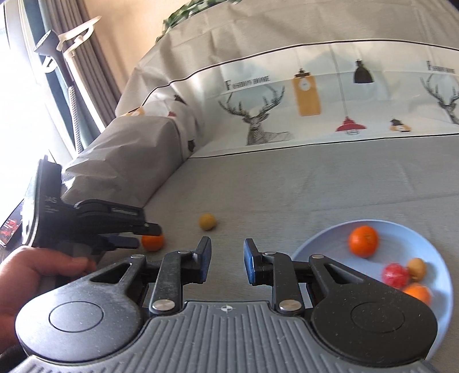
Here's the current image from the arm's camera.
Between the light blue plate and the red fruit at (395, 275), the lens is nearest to the red fruit.
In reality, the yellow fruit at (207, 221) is 1.2 inches wide.
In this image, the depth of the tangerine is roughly 8.0 inches.
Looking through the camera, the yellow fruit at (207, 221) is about 13.4 inches away.
